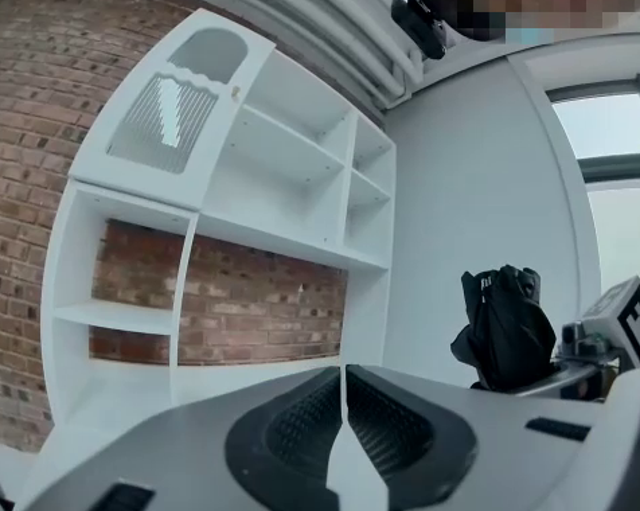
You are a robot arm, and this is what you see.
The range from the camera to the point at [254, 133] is 56.0 centimeters.
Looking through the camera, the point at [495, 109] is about 76.1 centimeters away.
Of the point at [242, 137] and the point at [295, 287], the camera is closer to the point at [242, 137].
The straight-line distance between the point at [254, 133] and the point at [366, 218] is 59.6 centimeters.
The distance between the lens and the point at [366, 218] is 93.4 centimeters.
